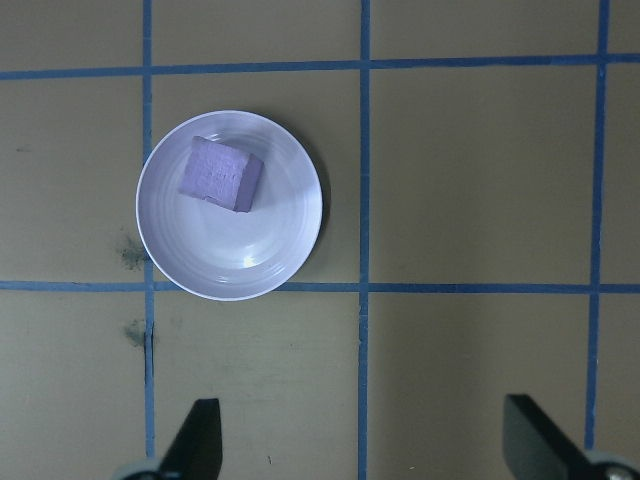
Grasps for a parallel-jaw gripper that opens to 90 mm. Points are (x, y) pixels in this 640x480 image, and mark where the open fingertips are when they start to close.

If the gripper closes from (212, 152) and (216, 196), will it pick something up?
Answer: No

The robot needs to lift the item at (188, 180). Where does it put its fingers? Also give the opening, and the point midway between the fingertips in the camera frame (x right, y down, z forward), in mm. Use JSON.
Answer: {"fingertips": [[210, 215], [231, 135]], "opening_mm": 85, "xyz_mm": [-107, -63, 475]}

